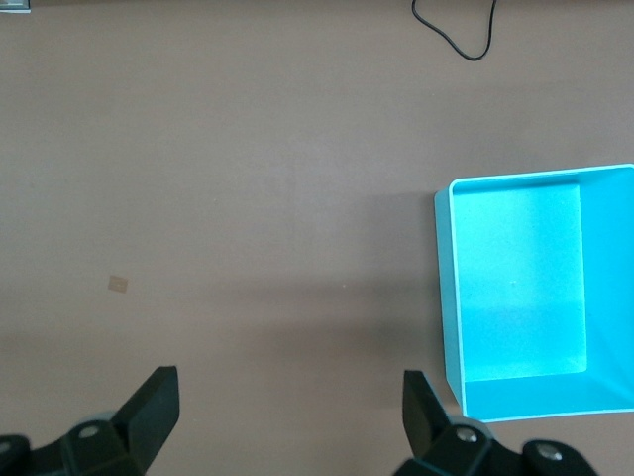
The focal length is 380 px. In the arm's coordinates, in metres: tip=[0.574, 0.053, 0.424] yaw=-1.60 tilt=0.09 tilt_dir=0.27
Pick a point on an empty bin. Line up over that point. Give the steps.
Empty bin: pixel (448, 297)
Spot straight below the gripper: (317, 270)
Error right in the picture ~ 0.184 m
Error up in the picture ~ -0.034 m
Picture right, in the arm's axes = (cos(yaw), sin(yaw)) = (cos(-1.60), sin(-1.60)) = (-0.029, -1.000)
Picture up, in the arm's axes = (-sin(yaw), cos(yaw)) = (1.000, -0.029)
Move = error right * picture right + error up * picture up = 0.184 * (-0.029, -1.000) + (-0.034) * (1.000, -0.029) = (-0.039, -0.183) m
Target = tip + move = (0.574, 0.053) + (-0.039, -0.183) = (0.535, -0.130) m
Distance to move = sqrt((-0.039)**2 + (-0.183)**2) = 0.187 m
Lined up before the move (within 0.02 m)? 0.187 >= 0.02, so no
